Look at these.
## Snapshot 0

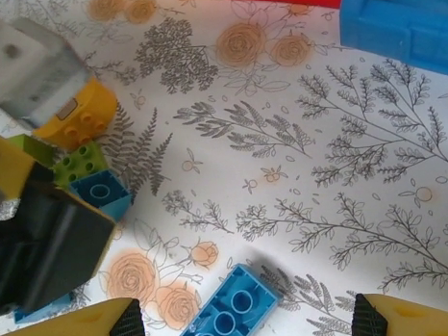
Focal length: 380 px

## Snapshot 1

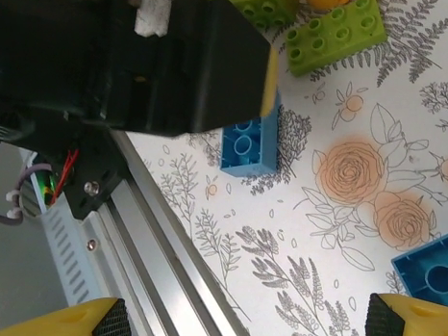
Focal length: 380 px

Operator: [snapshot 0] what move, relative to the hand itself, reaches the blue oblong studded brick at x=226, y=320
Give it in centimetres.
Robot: Left: 1 centimeter, down: 10 centimeters, forward: 9 centimeters.
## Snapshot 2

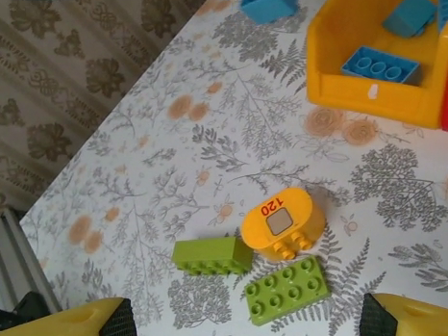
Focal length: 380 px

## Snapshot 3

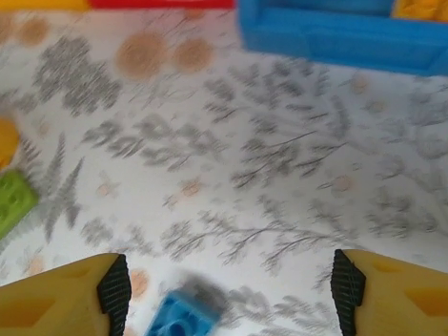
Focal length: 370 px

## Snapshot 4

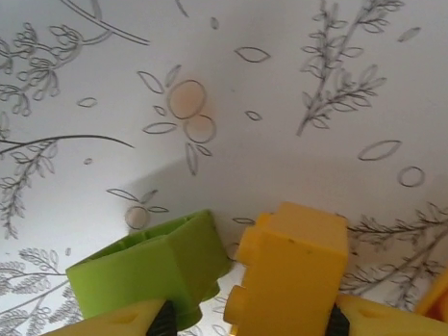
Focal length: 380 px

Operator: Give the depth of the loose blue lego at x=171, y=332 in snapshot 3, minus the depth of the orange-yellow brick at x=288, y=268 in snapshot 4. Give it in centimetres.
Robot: 12 centimeters.
